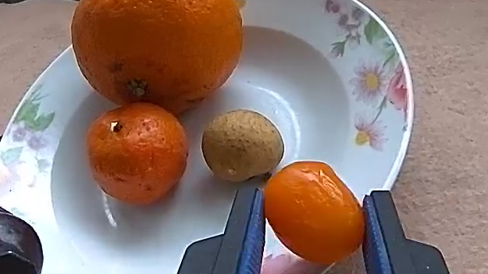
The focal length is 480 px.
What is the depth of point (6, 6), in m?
0.349
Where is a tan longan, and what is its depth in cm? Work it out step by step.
Location: (241, 146)
Edges: (202, 153), (281, 136)
Size in the image = √((281 - 202)² + (153 - 136)²) = 81 px
Actual size ≈ 3.0 cm
Distance from the camera = focal length × actual size / size in the image = 480 × 3.0 / 81 = 17.8 cm
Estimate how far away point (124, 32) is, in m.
0.173
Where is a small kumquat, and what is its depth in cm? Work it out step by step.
Location: (312, 220)
Edges: (281, 169), (346, 258)
Size in the image = √((346 - 281)² + (258 - 169)²) = 110 px
Actual size ≈ 2.8 cm
Distance from the camera = focal length × actual size / size in the image = 480 × 2.8 / 110 = 12.2 cm
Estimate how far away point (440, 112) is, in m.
0.197
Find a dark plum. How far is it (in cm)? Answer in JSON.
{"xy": [8, 236], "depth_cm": 10.9}
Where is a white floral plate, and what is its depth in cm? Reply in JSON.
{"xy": [375, 58], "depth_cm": 18.7}
